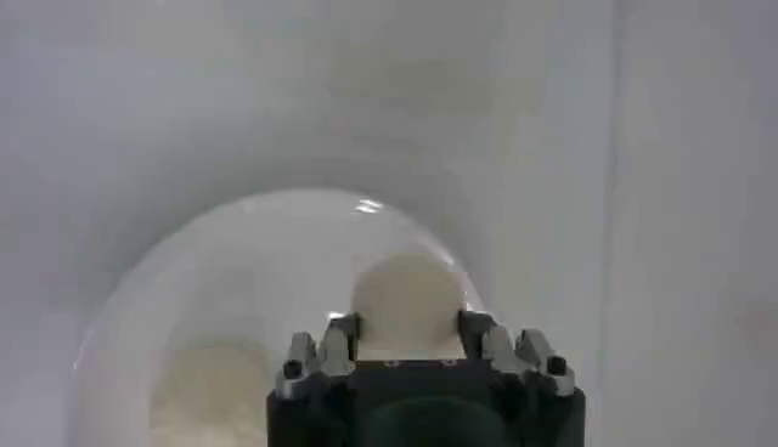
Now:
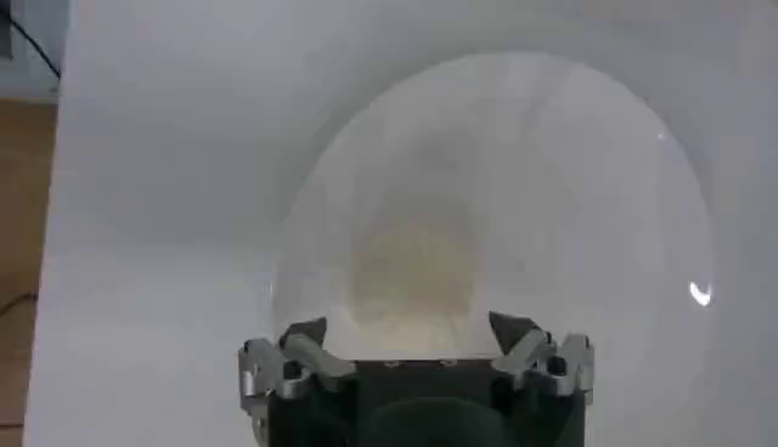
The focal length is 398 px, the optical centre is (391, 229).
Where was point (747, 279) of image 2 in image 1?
[534, 327]
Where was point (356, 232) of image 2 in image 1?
[153, 361]
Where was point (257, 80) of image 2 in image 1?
[39, 245]
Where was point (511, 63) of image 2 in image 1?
[272, 199]
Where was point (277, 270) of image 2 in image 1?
[72, 412]
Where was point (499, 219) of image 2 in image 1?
[291, 323]
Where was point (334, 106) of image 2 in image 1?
[121, 254]
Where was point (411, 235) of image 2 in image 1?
[208, 352]
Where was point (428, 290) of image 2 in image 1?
[233, 396]
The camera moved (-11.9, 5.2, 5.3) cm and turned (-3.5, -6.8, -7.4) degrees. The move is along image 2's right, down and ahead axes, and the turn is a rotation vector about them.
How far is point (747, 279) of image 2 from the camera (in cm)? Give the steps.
Same point in image 1: (534, 327)
Lens distortion: small
Without the rotation = (534, 327) rotated by (3.5, 6.8, 7.4) degrees = (574, 327)
Shift in x = 574 - 747 = -173 px
Pixels from centre = 574 - 391 = 183 px
Depth = (focal length · move right - pixels from centre · move ahead) / shift = (398 · (-11.9) - 183 · 5.3) / (-173) = (-4736.2 - 969.9) / (-173) = -5706.1 / (-173) = 33.0 cm
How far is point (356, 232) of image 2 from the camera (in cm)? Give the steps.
Same point in image 1: (153, 361)
Lens distortion: small
Without the rotation = (153, 361) rotated by (3.5, 6.8, 7.4) degrees = (204, 301)
Shift in x = 204 - 356 = -152 px
Pixels from centre = 204 - 391 = -187 px
Depth = (focal length · move right - pixels from centre · move ahead) / shift = (398 · (-11.9) - (-187) · 5.3) / (-152) = (-4736.2 - (-991.1)) / (-152) = -3745.1 / (-152) = 24.6 cm
